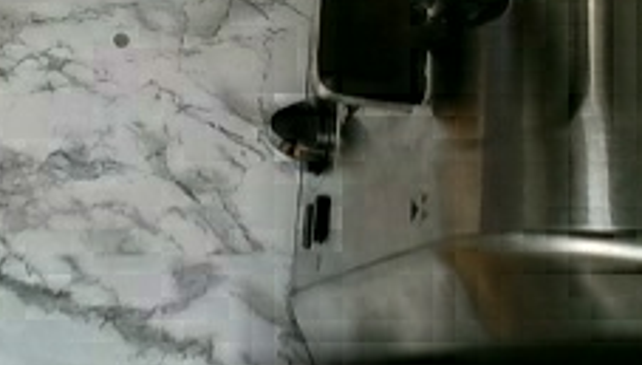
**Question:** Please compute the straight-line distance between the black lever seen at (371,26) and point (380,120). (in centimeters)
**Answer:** 5.0 centimeters

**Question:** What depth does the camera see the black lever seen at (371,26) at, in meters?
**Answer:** 0.199 meters

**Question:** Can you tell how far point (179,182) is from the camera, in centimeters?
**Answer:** 34.3 centimeters

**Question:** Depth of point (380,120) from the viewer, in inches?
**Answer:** 9.7 inches

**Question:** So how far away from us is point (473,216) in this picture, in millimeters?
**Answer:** 197 millimeters

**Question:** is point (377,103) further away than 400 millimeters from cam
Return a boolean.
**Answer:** false

